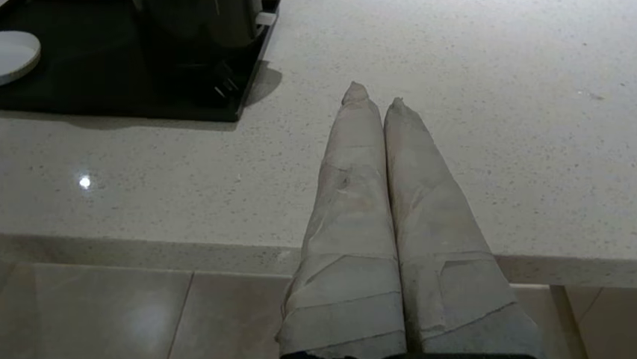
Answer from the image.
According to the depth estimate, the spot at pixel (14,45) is 0.50 meters from the camera.
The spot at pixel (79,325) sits 1.20 meters from the camera.
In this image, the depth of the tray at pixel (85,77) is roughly 0.48 meters.
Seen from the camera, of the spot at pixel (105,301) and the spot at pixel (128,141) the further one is the spot at pixel (105,301).
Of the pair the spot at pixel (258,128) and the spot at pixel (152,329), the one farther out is the spot at pixel (152,329).
